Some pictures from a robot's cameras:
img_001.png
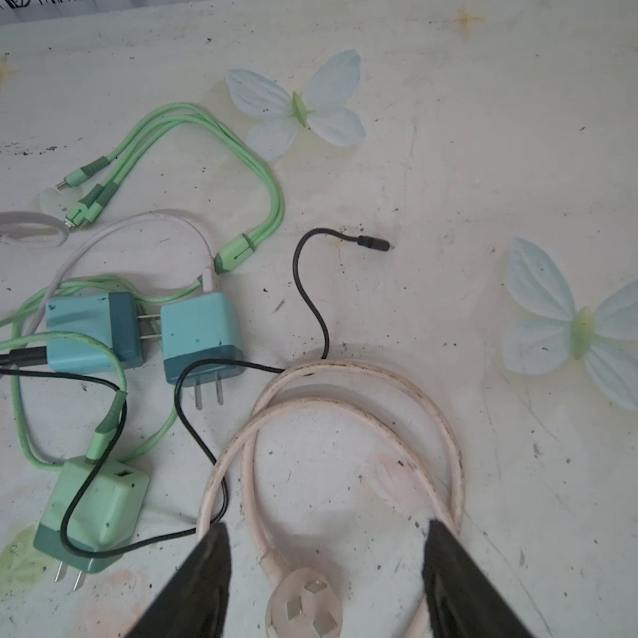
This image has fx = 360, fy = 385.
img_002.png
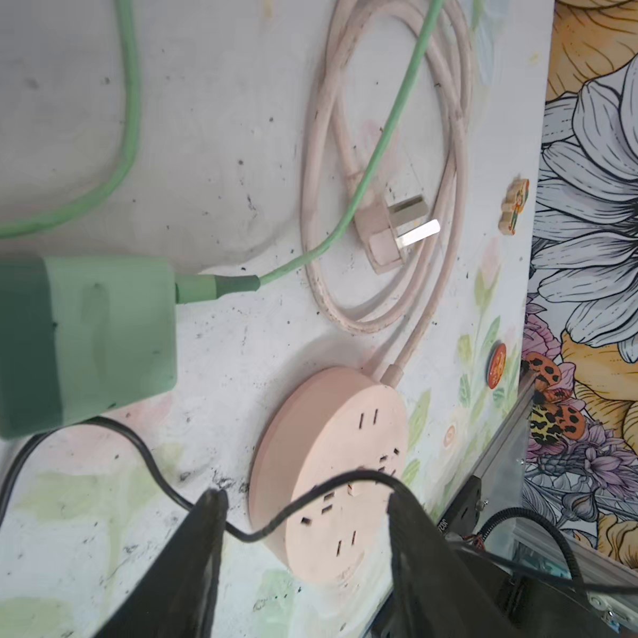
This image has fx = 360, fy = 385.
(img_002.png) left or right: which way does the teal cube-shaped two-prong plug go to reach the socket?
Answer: right
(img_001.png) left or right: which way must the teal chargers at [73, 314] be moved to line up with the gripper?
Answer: right
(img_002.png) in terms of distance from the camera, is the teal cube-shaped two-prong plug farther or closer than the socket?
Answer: closer
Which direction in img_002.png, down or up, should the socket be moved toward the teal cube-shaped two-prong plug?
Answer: up
